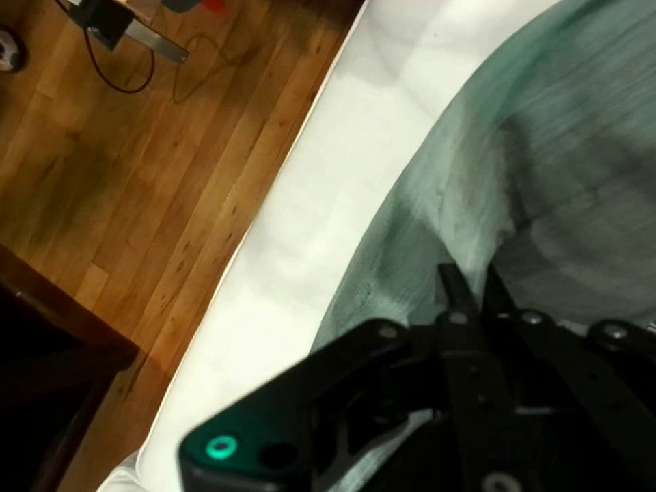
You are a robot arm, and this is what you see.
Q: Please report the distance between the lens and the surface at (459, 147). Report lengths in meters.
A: 0.158 m
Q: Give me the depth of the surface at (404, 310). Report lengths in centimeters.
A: 16.5 cm
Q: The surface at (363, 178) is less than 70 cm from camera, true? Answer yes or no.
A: yes
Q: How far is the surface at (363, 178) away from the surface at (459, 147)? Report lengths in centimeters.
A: 40.3 cm
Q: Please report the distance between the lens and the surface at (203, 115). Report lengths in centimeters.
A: 120.5 cm
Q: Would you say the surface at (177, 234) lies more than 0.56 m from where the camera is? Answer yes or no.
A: yes
